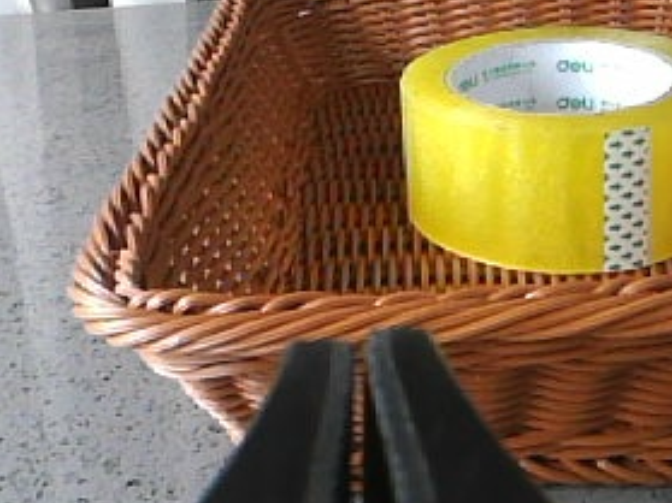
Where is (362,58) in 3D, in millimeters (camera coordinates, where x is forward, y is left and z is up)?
(548, -12, 90)

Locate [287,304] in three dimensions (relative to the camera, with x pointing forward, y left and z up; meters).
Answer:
(0.268, 0.011, -0.012)

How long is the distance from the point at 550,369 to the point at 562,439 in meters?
0.032

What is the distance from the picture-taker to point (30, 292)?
0.425 metres

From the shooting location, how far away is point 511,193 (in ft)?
1.185

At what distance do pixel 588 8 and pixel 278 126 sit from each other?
16.8 cm

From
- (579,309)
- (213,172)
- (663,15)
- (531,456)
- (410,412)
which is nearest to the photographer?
(410,412)

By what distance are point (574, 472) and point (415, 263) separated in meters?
0.113

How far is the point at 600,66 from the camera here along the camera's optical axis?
1.376ft

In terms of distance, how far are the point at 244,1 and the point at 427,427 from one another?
1.408 ft

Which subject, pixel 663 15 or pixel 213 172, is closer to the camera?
pixel 213 172

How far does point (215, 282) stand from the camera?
0.353 meters

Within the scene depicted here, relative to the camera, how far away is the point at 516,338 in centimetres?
25.3

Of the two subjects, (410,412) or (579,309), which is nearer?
(410,412)

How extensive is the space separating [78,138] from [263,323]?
320 mm

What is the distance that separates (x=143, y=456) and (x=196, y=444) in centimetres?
1.5

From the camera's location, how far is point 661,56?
398 millimetres

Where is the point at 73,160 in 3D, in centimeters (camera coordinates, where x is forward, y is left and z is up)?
(53.2, 11.7, 4.1)

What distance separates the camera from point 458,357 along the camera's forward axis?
26.3 cm

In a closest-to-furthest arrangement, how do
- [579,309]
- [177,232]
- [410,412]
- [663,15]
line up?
[410,412]
[579,309]
[177,232]
[663,15]

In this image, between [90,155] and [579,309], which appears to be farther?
[90,155]

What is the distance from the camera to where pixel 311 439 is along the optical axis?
0.091 meters

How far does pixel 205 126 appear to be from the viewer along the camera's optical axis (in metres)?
0.385
